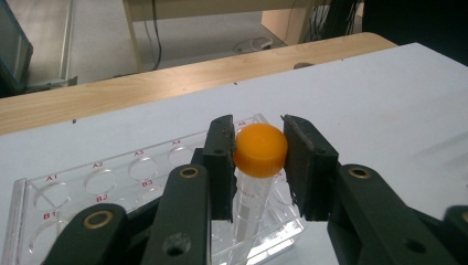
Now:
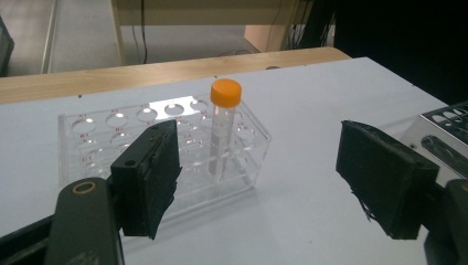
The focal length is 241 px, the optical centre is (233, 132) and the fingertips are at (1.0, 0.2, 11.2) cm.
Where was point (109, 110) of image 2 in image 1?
[91, 164]
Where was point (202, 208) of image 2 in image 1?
out of view
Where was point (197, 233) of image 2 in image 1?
out of view
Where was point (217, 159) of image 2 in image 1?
[246, 242]
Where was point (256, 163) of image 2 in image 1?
[300, 226]
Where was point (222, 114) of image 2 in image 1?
[254, 185]
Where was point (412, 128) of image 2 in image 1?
out of view
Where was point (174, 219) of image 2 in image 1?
out of view
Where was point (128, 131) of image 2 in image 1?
[115, 199]
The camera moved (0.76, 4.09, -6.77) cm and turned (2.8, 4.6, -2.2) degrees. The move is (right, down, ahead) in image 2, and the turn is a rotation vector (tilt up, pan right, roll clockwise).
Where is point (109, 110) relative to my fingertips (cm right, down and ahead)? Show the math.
Match in image 1: (91, 164)
Lens distortion: small
With the camera's turn undone = (91, 164) rotated by (-2.8, -4.6, 2.2) degrees = (61, 172)
Parallax in y = 172 - 110 = 62 px
Pixels from centre = 172 - 132 = 40 px
Depth = (focal length · move down - pixels from centre · move ahead) / parallax = (241 · 4.09 - 40 · (-6.77)) / 62 = (985.69 - (-270.8)) / 62 = 1256.49 / 62 = 20.3 cm
Right of the camera = (x - centre x) · depth / focal length = (109 - 233) · 20.3 / 241 = -10.4 cm
Down from the camera = (y - centre y) · depth / focal length = (110 - 132) · 20.3 / 241 = -1.9 cm
From the fingertips = (right, down, depth) - fingertips = (-10.4, -1.9, 20.3) - (1.0, 0.2, 11.2) = (-11.4, -2.1, 9.1) cm
Between the fingers? no
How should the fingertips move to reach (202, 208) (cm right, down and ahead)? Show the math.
Match in image 1: out of view, so can't triangulate
Depth by eye ≈ 22.8 cm
Right of the camera = (x - centre x) · depth / focal length = (202 - 233) · 22.8 / 241 = -2.9 cm
Down from the camera = (y - centre y) · depth / focal length = (208 - 132) · 22.8 / 241 = 7.2 cm
From the fingertips = (right, down, depth) - fingertips = (-2.9, 7.2, 22.8) - (1.0, 0.2, 11.2) = (-3.9, 7.0, 11.6) cm
Between the fingers? no
